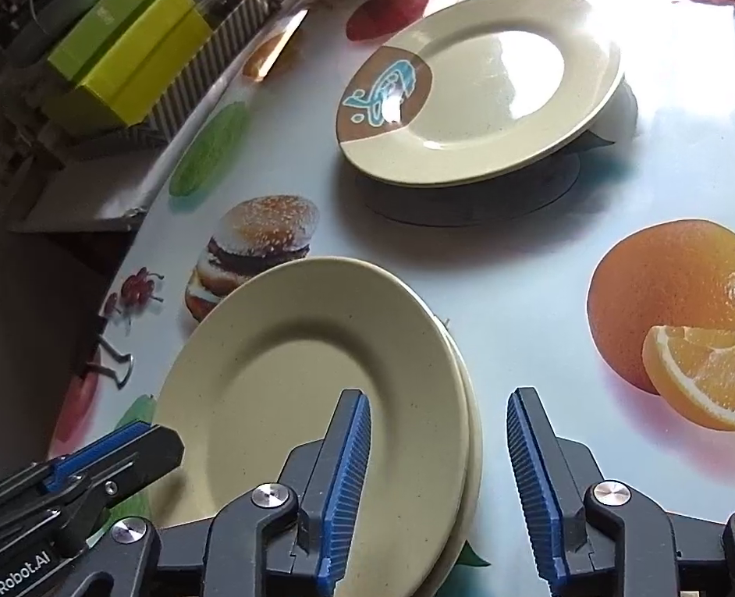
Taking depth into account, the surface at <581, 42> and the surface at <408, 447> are 0.19 m apart.
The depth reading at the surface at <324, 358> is 0.17 m.
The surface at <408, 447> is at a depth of 0.14 m.
